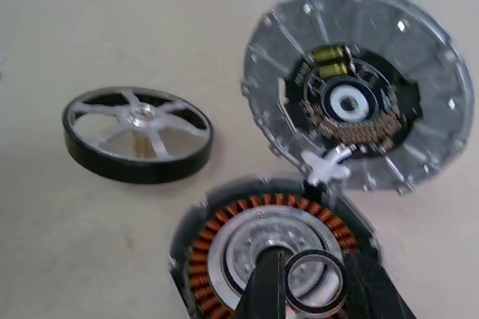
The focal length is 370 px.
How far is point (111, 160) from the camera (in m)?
0.182
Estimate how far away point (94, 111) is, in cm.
20.6
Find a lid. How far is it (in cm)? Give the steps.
Pixel: (358, 91)
Edge pixels: (242, 82), (472, 95)
Size in the image = sqrt((472 - 242)^2 + (95 - 82)^2) = 230 px
Real size ≈ 9.0 cm
Depth = focal length * real size / size in the image = 370 * 9.0 / 230 = 14.5 cm
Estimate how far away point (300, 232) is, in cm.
16.8
